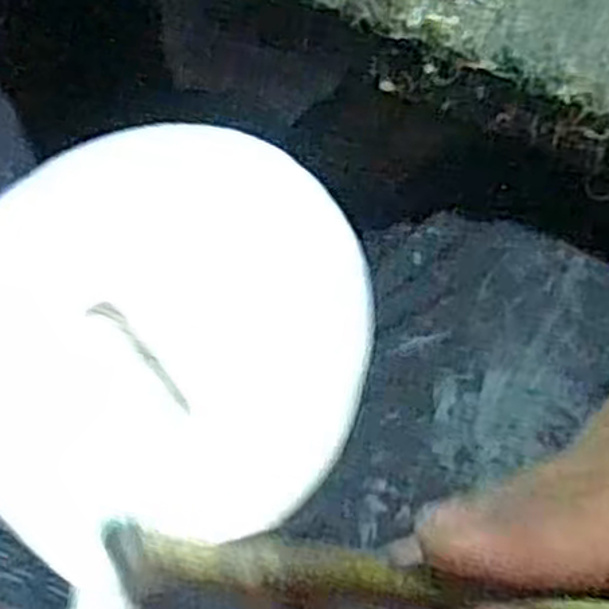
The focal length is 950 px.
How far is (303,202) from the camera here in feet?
0.89

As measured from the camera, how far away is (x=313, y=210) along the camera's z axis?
0.896 ft

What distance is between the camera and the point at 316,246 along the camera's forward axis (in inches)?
10.66

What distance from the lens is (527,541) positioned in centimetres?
14.3

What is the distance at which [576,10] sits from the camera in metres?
0.44

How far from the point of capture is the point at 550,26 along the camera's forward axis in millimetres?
435

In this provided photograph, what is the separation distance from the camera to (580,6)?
43.9 cm

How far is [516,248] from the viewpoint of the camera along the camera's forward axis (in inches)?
21.11

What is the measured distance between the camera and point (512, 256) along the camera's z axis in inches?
21.10
